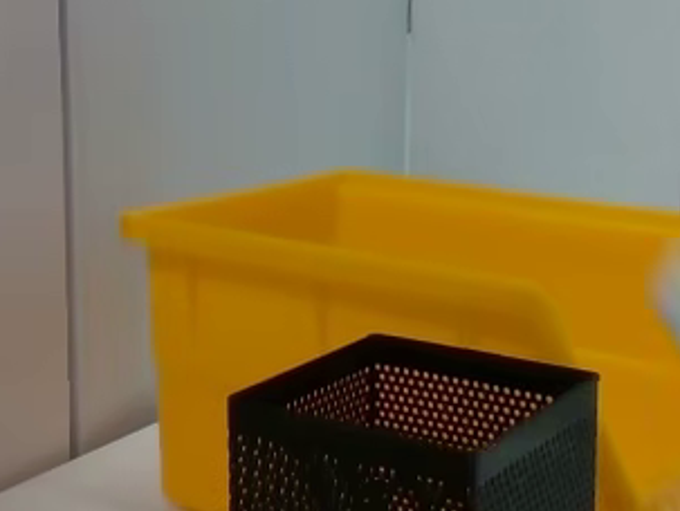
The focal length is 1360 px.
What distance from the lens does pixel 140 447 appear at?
2.011 ft

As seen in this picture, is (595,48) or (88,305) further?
(595,48)

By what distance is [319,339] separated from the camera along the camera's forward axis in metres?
0.471

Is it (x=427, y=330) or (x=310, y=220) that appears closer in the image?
(x=427, y=330)

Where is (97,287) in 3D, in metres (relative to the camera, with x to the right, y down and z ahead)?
(-0.109, 0.015, 0.615)

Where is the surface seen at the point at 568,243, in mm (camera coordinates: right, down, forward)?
(90, -5, 540)

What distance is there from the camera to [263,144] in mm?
738

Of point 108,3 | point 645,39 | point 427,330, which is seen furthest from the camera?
point 645,39

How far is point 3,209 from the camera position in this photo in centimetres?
55.2

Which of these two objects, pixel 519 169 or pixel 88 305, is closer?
pixel 88 305

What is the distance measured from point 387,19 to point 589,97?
13.8cm

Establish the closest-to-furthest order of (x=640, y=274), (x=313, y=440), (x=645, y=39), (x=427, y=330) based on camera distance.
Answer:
(x=313, y=440)
(x=427, y=330)
(x=640, y=274)
(x=645, y=39)

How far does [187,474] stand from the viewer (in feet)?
1.750

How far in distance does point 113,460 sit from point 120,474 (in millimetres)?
16

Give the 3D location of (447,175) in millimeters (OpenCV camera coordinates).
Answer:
(73, -54, 920)

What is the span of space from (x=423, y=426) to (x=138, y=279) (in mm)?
276

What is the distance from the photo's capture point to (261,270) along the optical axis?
0.477 metres

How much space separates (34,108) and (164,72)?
0.314 ft

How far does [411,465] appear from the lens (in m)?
0.315

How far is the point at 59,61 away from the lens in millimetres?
572

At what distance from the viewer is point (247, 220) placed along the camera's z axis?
0.551 m

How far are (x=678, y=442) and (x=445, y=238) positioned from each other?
4.90 inches

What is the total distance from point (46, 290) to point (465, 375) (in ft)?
0.836
